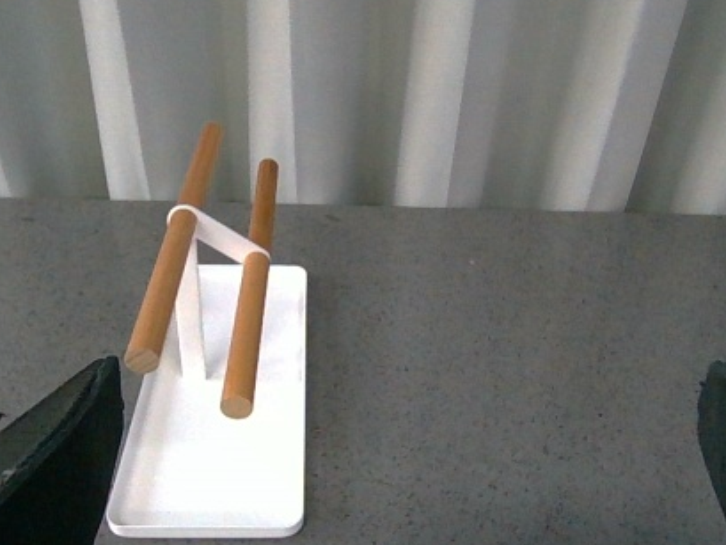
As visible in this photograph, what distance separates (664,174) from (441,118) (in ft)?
0.87

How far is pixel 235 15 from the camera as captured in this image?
614 mm

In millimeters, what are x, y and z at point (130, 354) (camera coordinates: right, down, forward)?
(-100, 35, 303)

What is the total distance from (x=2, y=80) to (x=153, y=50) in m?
0.15

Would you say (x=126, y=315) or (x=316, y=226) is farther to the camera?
(x=316, y=226)

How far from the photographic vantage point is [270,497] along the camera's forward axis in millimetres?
410

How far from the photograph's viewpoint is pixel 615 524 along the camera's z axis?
41.3 centimetres

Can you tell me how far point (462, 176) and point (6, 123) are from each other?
0.44 meters

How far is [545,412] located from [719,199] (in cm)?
38.3

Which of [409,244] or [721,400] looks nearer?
[721,400]

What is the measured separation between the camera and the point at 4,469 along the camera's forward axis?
0.07 meters

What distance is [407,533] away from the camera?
15.75 inches

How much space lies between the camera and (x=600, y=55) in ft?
2.08

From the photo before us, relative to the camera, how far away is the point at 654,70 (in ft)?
2.11

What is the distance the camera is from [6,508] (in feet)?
0.23

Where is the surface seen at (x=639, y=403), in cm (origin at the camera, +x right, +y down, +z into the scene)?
(19.1, 9.0, 49.8)

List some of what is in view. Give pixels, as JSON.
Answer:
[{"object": "rack", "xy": [219, 391]}]
